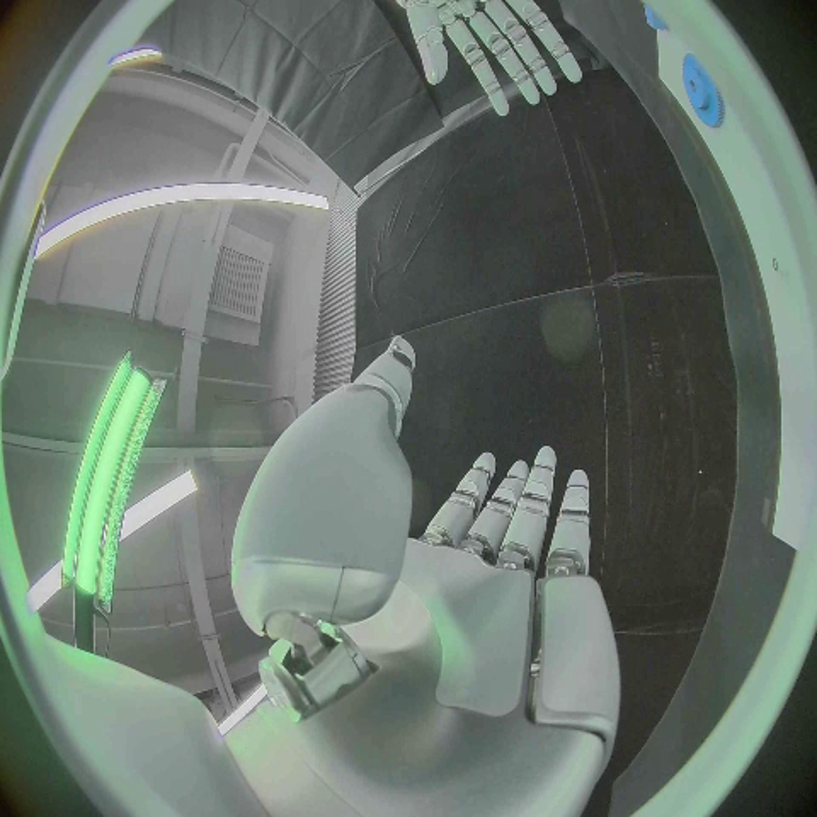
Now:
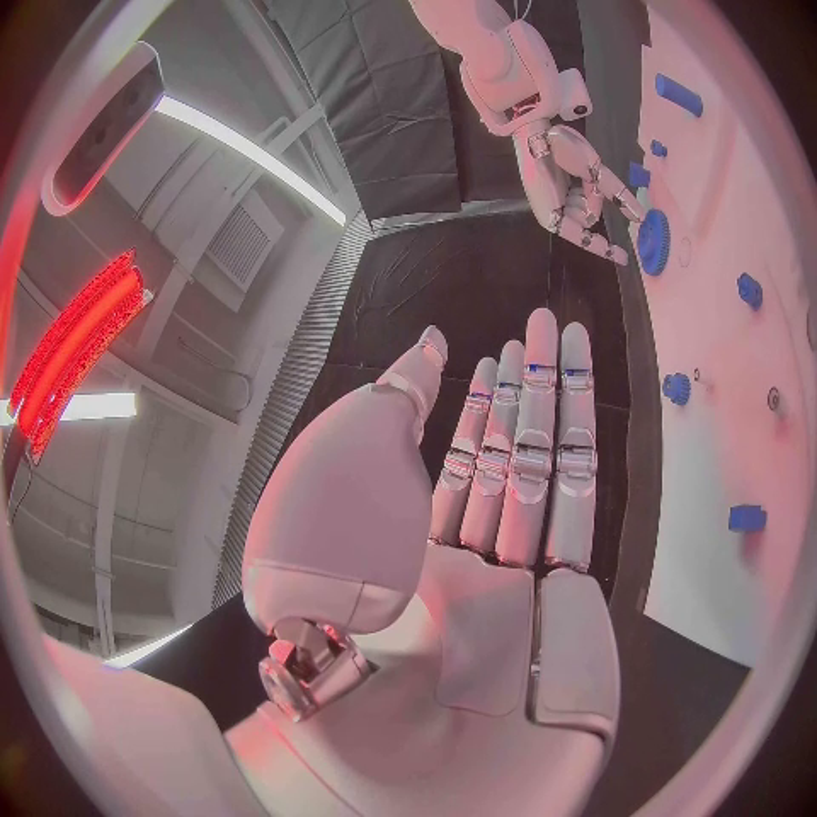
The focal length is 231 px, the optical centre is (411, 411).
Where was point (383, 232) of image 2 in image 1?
[370, 191]
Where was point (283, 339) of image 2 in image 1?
[309, 345]
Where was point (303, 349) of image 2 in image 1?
[331, 347]
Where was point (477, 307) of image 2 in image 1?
[497, 219]
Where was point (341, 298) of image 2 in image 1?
[351, 279]
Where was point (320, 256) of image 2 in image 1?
[317, 248]
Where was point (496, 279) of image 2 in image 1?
[507, 181]
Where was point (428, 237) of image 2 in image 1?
[418, 172]
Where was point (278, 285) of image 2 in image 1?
[287, 298]
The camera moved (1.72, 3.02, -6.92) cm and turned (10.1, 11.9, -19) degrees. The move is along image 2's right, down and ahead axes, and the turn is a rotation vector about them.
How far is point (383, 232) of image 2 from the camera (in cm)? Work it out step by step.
Match in image 1: (370, 191)
Lens distortion: too large to triangulate
Depth ≈ 138.4 cm
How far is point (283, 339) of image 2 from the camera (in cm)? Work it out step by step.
Match in image 1: (309, 345)
Lens distortion: too large to triangulate
Depth ≈ 155.8 cm
